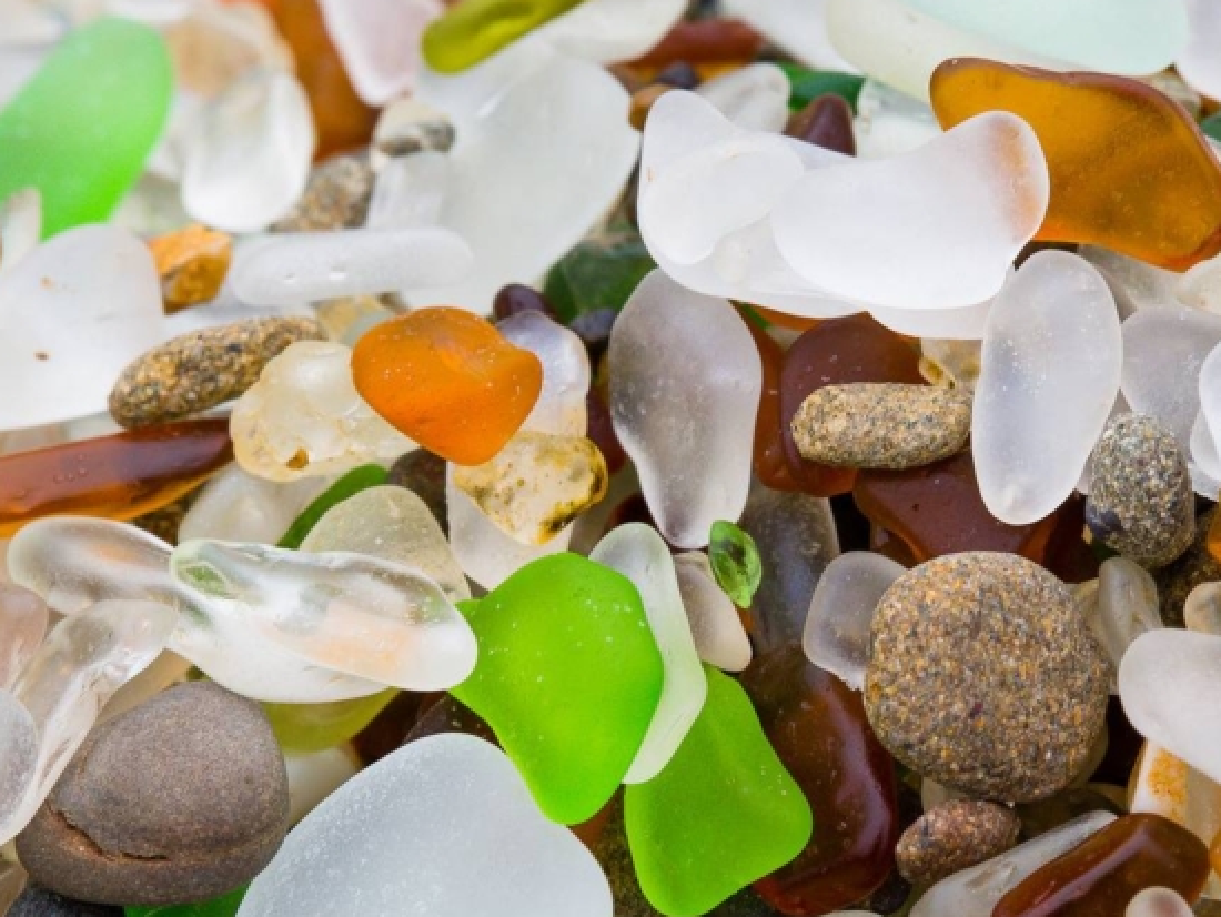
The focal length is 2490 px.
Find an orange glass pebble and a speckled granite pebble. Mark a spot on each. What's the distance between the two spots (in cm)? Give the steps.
Orange glass pebble: at (1106, 158), depth ≈ 13.9 cm
Speckled granite pebble: at (986, 678), depth ≈ 13.1 cm
Offset across the image ≈ 3.0 cm
Depth offset = 13.9 - 13.1 = 0.8 cm
Total distance = √(offset across the image² + depth offset²) = √(3.0² + 0.8²) = 3.1 cm
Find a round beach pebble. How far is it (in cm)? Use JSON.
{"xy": [163, 802], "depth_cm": 12.7}
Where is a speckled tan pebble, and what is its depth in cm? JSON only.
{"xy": [203, 369], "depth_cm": 14.5}
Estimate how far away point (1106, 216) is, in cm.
14.0
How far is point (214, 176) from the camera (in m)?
0.181
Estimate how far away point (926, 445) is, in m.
0.137
